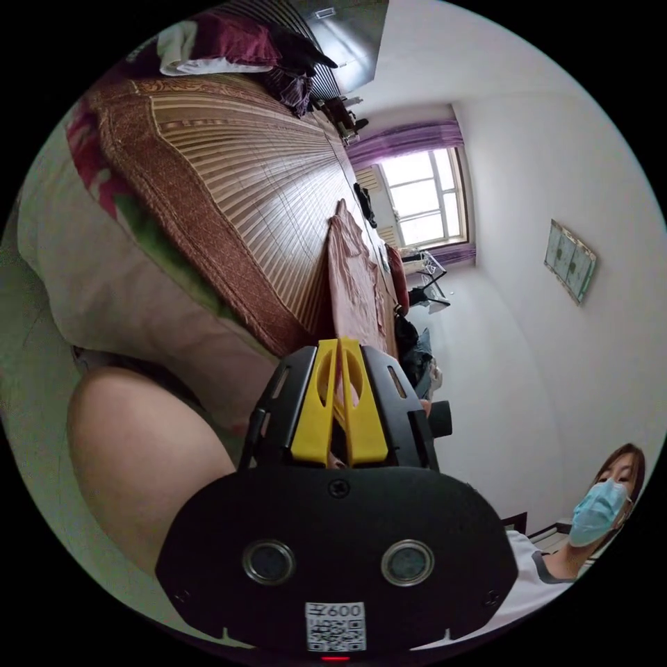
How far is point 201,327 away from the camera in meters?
0.275

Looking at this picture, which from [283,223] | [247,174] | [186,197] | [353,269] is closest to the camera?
[186,197]

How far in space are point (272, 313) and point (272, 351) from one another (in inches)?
3.06

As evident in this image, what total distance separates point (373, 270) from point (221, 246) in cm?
158.2

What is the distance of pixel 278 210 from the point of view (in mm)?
461

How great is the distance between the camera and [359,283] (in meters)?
1.168

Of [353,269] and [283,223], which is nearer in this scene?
[283,223]

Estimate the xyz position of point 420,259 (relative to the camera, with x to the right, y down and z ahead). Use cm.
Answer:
(270.4, -265.9, 579.9)

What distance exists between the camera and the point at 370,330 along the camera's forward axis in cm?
119.2

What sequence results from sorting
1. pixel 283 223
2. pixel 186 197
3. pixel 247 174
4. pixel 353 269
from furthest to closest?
pixel 353 269 > pixel 283 223 > pixel 247 174 > pixel 186 197

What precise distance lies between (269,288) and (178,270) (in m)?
0.201

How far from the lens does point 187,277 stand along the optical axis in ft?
0.734

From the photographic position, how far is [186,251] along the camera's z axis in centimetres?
20.5

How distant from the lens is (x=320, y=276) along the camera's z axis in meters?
0.673

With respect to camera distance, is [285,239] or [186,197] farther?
[285,239]

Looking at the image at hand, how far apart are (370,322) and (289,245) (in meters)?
0.843

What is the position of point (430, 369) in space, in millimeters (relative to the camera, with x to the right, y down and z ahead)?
(1177, 361, 2311)

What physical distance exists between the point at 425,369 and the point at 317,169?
227.4 centimetres

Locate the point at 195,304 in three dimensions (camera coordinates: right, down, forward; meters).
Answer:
(-0.214, -0.054, 0.247)

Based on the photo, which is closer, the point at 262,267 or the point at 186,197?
the point at 186,197

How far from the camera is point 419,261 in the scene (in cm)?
581.4

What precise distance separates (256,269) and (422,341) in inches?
90.05

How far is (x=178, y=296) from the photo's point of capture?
0.224 meters
